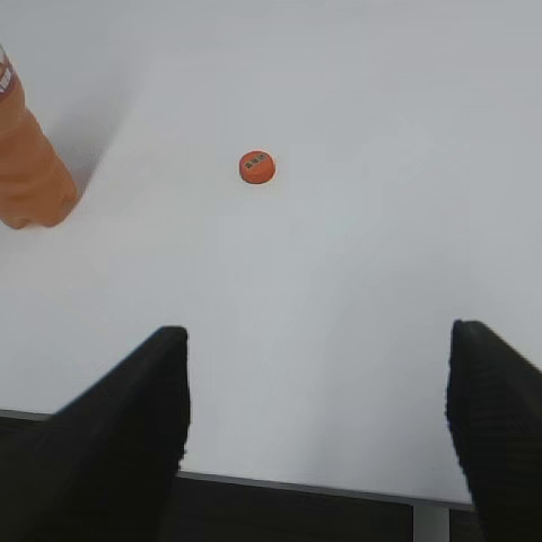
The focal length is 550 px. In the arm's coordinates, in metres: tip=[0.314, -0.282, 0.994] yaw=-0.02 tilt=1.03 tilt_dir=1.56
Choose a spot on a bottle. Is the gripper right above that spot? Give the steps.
Bottle: pixel (27, 185)
Spot straight below the gripper: (317, 531)
Gap right in the image ≈ -0.206 m
Gap up in the image ≈ 0.222 m
Image right, in the arm's axes = (cos(yaw), sin(yaw)) = (cos(-0.02), sin(-0.02)) = (1.000, -0.020)
Image up, in the arm's axes = (-sin(yaw), cos(yaw)) = (0.020, 1.000)
Move = gap right * image right + gap up * image up = -0.206 * (1.000, -0.020) + 0.222 * (0.020, 1.000) = (-0.202, 0.226) m
Target = tip + move = (0.314, -0.282) + (-0.202, 0.226) = (0.112, -0.056) m
Distance to move = sqrt((-0.202)^2 + 0.226^2) = 0.303 m
Lined up (within 0.02 m)? 0.303 >= 0.02, so no
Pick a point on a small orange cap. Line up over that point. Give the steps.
Small orange cap: pixel (255, 164)
Spot straight below the gripper: (317, 531)
Gap right in the image ≈ -0.049 m
Gap up in the image ≈ 0.270 m
Image right, in the arm's axes = (cos(yaw), sin(yaw)) = (cos(-0.02), sin(-0.02)) = (1.000, -0.020)
Image up, in the arm's axes = (-sin(yaw), cos(yaw)) = (0.020, 1.000)
Move = gap right * image right + gap up * image up = -0.049 * (1.000, -0.020) + 0.270 * (0.020, 1.000) = (-0.044, 0.271) m
Target = tip + move = (0.314, -0.282) + (-0.044, 0.271) = (0.270, -0.011) m
Distance to move = sqrt((-0.044)^2 + 0.271^2) = 0.275 m
Lined up before the move (within 0.02 m)? 0.275 >= 0.02, so no
